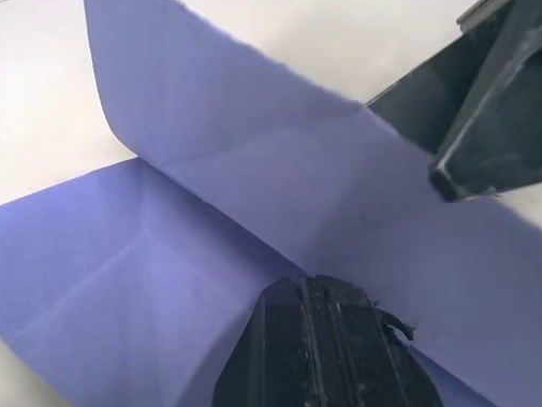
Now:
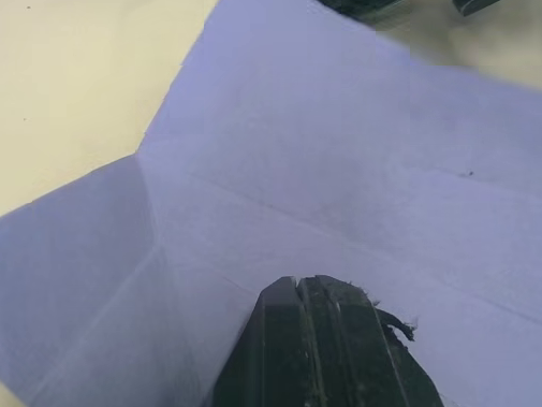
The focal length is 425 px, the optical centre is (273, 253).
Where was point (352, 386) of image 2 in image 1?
on the gripper
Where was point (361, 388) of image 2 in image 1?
on the gripper
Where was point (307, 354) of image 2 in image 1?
on the gripper
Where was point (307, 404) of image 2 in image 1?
on the gripper
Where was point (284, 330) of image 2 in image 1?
on the gripper
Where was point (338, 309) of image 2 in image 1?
on the gripper
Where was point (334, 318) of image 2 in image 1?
on the gripper
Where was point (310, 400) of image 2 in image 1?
on the gripper
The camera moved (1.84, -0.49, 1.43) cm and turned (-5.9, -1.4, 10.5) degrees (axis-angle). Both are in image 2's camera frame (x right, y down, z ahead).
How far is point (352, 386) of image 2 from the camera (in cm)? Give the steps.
Match in image 1: it moves with the camera, so can't triangulate
Depth ≈ 6.0 cm
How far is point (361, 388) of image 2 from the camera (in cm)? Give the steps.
Match in image 1: it moves with the camera, so can't triangulate
Depth ≈ 6.0 cm
